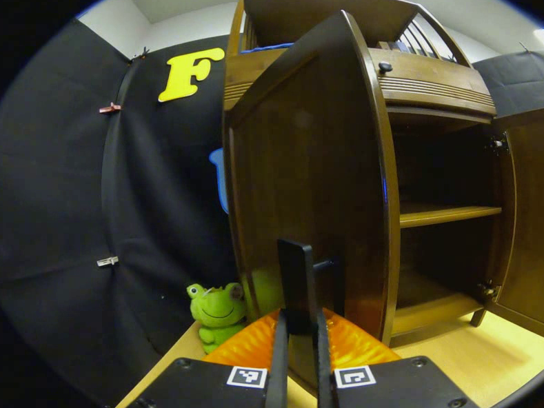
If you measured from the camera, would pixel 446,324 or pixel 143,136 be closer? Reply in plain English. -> Depth-wise, of pixel 446,324 and pixel 143,136, the nearer is pixel 446,324.
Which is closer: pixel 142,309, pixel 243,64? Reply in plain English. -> In this photo, of pixel 142,309 and pixel 243,64, the one closer to the camera is pixel 243,64.
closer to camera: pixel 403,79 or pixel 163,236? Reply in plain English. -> Of pixel 163,236 and pixel 403,79, the one nearer the lens is pixel 403,79.
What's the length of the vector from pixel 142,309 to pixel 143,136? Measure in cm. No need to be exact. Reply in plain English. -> From pixel 142,309 to pixel 143,136 it is 89 cm.
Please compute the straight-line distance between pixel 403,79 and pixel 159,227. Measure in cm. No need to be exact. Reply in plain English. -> The direct distance between pixel 403,79 and pixel 159,227 works out to 96 cm.
